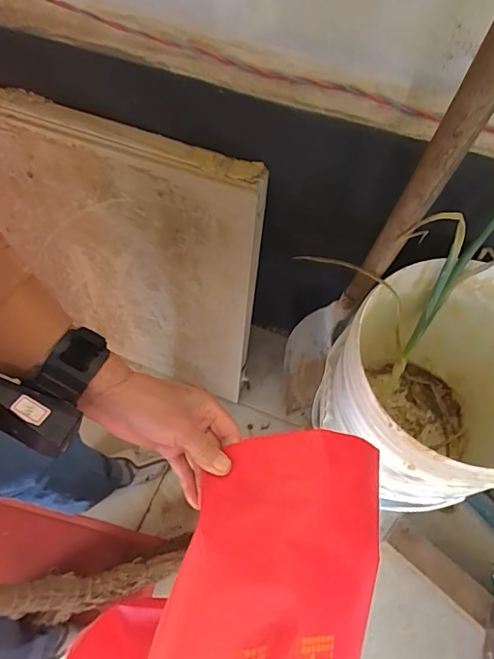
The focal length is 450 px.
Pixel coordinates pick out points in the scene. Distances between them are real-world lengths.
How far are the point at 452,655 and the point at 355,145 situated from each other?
0.983 m

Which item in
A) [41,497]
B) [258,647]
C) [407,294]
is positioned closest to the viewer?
[258,647]

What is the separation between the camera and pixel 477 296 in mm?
713

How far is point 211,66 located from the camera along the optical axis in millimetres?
637

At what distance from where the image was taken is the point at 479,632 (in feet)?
2.983

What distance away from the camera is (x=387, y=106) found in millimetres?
584

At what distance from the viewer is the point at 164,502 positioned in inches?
41.85

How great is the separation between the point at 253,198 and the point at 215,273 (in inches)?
7.58

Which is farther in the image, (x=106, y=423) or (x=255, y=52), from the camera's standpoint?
(x=255, y=52)

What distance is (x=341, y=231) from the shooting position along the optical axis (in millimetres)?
748

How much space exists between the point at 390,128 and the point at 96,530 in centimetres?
101.1

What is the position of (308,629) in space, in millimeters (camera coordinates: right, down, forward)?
(40, 193, 300)

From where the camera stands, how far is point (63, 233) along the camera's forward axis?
37.61 inches

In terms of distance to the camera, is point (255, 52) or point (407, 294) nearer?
point (255, 52)

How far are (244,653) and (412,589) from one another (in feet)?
2.678

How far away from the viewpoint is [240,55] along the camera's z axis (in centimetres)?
63.4

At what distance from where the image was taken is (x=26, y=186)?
906 mm

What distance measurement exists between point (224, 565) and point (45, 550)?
2.938ft

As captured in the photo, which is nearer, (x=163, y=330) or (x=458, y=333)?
(x=458, y=333)

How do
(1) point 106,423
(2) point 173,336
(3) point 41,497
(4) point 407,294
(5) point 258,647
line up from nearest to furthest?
(5) point 258,647, (1) point 106,423, (4) point 407,294, (3) point 41,497, (2) point 173,336

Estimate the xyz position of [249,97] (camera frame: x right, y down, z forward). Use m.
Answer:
(0.004, -0.330, 0.631)

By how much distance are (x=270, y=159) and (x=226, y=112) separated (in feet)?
0.316

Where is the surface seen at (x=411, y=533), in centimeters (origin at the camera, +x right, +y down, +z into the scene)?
(35.4, 43.5, 98.1)
